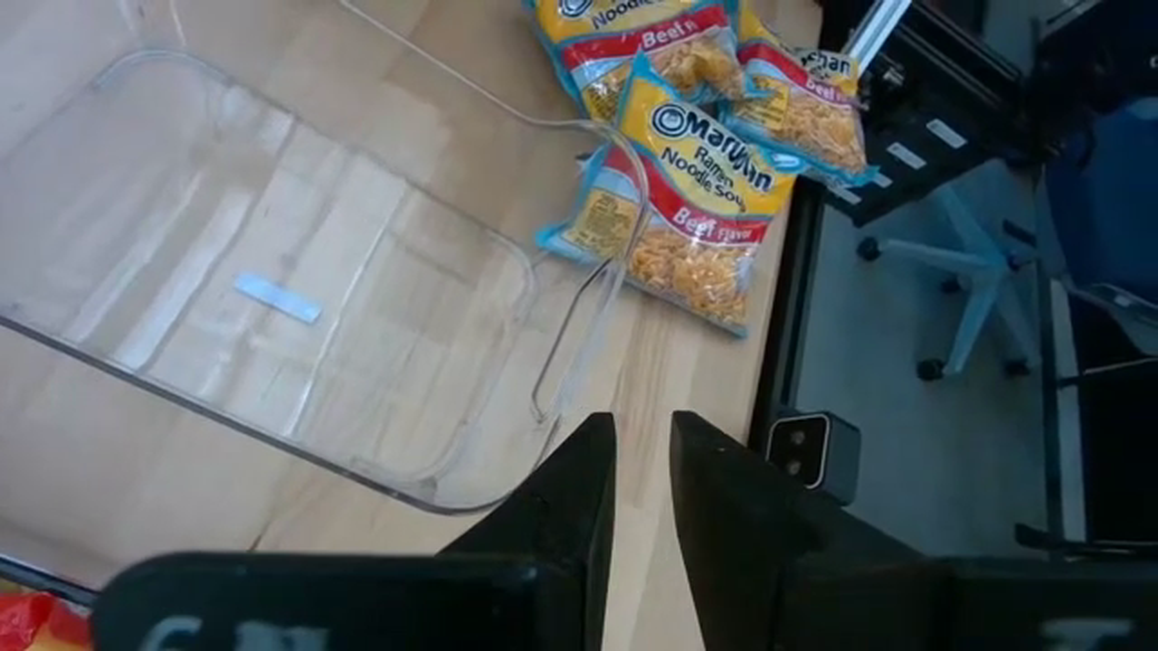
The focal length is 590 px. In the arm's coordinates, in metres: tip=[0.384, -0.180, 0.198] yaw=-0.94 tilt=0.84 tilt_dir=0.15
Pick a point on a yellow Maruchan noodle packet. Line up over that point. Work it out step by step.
Yellow Maruchan noodle packet: at (802, 120)
Going straight down, the gripper lands at: (415, 510)
Gap right in the image ~ 0.227 m
Gap up in the image ~ 0.267 m
Image right, in the arm's axes = (cos(yaw), sin(yaw)) = (cos(-0.94), sin(-0.94)) = (0.590, -0.808)
Image up, in the arm's axes = (-sin(yaw), cos(yaw)) = (0.808, 0.590)
Move = gap right * image right + gap up * image up = 0.227 * (0.590, -0.808) + 0.267 * (0.808, 0.590) = (0.350, -0.026) m
New position = tip + move = (0.384, -0.180) + (0.350, -0.026) = (0.734, -0.206) m
Distance to move = sqrt(0.350**2 + (-0.026)**2) = 0.351 m
Lined up before moving (within 0.02 m)? 0.351 >= 0.02, so no
